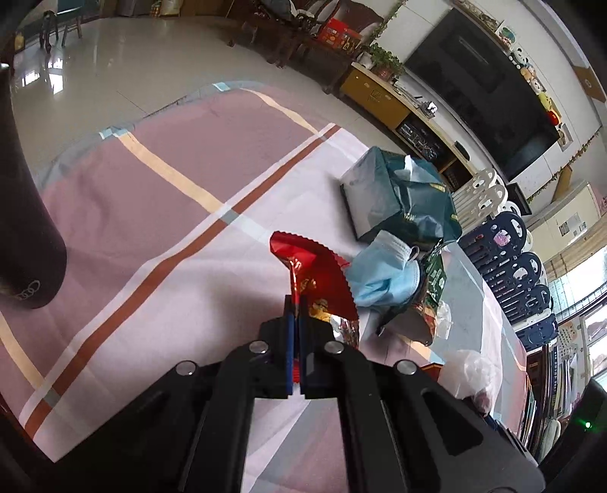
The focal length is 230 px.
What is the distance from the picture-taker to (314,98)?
1.592 metres

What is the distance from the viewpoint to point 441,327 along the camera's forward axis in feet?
0.654

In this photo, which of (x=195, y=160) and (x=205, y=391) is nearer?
(x=205, y=391)

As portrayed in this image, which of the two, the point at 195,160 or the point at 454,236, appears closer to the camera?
the point at 195,160

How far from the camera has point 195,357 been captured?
12.1cm

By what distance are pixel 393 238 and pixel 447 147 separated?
2.137 metres

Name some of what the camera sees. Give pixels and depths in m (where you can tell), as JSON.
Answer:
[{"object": "bench", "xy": [159, 212], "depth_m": 0.156}, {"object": "dark bottle", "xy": [22, 212]}, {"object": "red snack wrapper", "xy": [311, 273], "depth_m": 0.122}]

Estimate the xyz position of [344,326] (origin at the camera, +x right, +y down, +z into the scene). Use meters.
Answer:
(0.028, 0.046, 0.120)

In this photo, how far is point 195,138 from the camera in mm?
208

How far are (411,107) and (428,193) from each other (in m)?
1.894

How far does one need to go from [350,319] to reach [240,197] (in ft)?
0.449

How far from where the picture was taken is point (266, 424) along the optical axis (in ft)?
0.383

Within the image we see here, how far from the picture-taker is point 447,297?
27.2 cm

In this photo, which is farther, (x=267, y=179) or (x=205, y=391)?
(x=267, y=179)

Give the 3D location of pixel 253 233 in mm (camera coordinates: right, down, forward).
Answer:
(-32, -8, 186)

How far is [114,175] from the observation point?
148 millimetres

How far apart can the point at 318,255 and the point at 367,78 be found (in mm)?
2077

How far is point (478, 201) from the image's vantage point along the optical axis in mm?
1266
